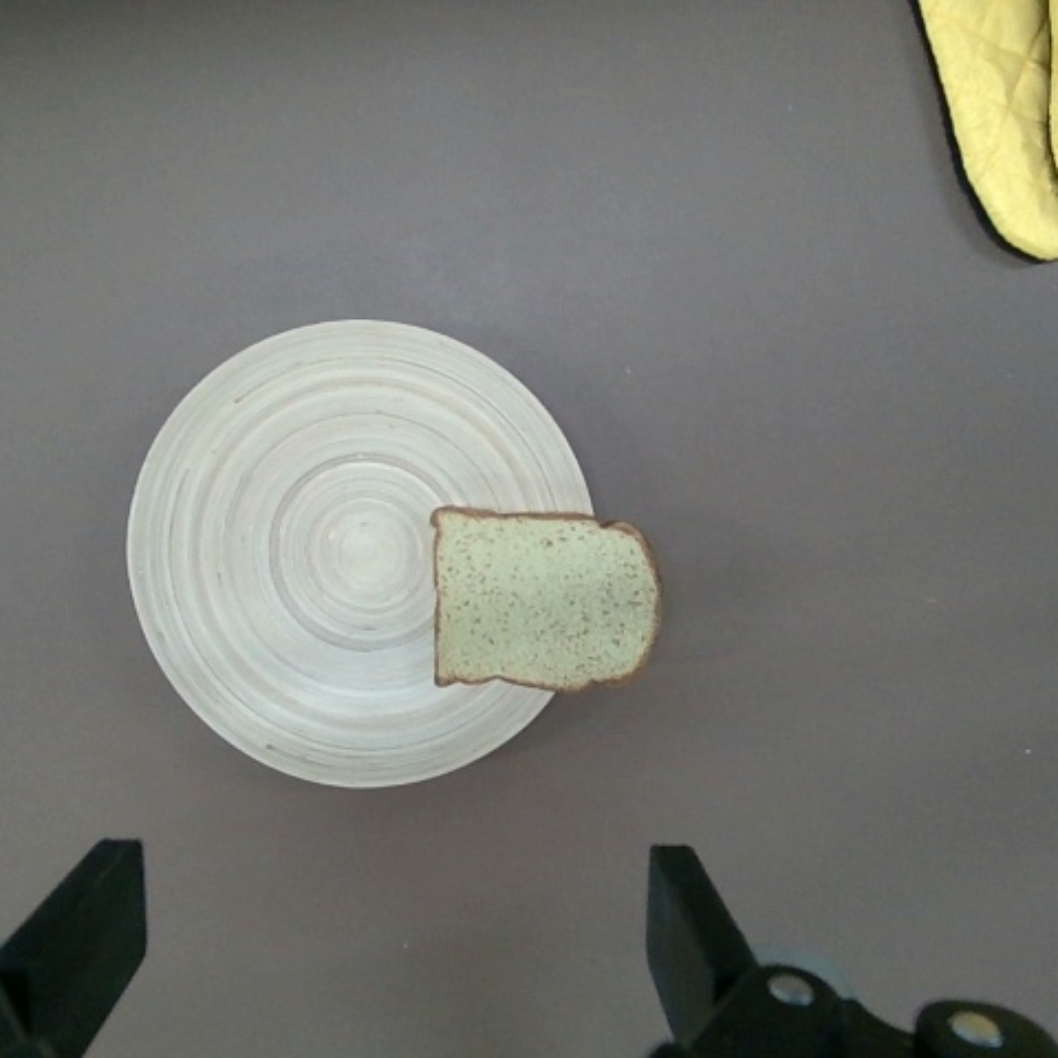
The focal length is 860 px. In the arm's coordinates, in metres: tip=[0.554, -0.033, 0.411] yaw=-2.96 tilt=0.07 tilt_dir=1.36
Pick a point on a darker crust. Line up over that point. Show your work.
Darker crust: pixel (470, 512)
Spot straight below the gripper: (454, 543)
Offset right in the picture ≈ 0.010 m
Offset up in the picture ≈ 0.020 m
Picture right, in the arm's axes = (cos(yaw), sin(yaw)) = (cos(-2.96), sin(-2.96)) = (-0.984, -0.181)
Picture up, in the arm's axes = (-sin(yaw), cos(yaw)) = (0.181, -0.984)
Move = offset right × picture right + offset up × picture up = 0.010 × (-0.984, -0.181) + 0.020 × (0.181, -0.984) = (-0.006, -0.021) m
New position = tip + move = (0.554, -0.033) + (-0.006, -0.021) = (0.548, -0.054) m
Distance to move = √((-0.006)² + (-0.021)²) = 0.022 m
Lined up before moving (within 0.02 m)? 0.022 ≥ 0.02, so no
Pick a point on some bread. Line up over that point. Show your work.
Bread: pixel (547, 596)
Spot straight below the gripper: (454, 543)
Offset right in the picture ≈ 0.056 m
Offset up in the picture ≈ -0.031 m
Picture right, in the arm's axes = (cos(yaw), sin(yaw)) = (cos(-2.96), sin(-2.96)) = (-0.984, -0.181)
Picture up, in the arm's axes = (-sin(yaw), cos(yaw)) = (0.181, -0.984)
Move = offset right × picture right + offset up × picture up = 0.056 × (-0.984, -0.181) + (-0.031) × (0.181, -0.984) = (-0.061, 0.020) m
New position = tip + move = (0.554, -0.033) + (-0.061, 0.020) = (0.493, -0.013) m
Distance to move = √((-0.061)² + 0.020²) = 0.064 m
Lined up before moving (within 0.02 m)? 0.064 ≥ 0.02, so no
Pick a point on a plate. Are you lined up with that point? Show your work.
Plate: pixel (298, 474)
Spot straight below the gripper: (454, 543)
Offset right in the picture ≈ -0.103 m
Offset up in the picture ≈ 0.044 m
Picture right, in the arm's axes = (cos(yaw), sin(yaw)) = (cos(-2.96), sin(-2.96)) = (-0.984, -0.181)
Picture up, in the arm's axes = (-sin(yaw), cos(yaw)) = (0.181, -0.984)
Move = offset right × picture right + offset up × picture up = -0.103 × (-0.984, -0.181) + 0.044 × (0.181, -0.984) = (0.109, -0.025) m
New position = tip + move = (0.554, -0.033) + (0.109, -0.025) = (0.663, -0.058) m
Distance to move = √(0.109² + (-0.025)²) = 0.112 m
Lined up (within 0.02 m)? 0.112 ≥ 0.02, so no
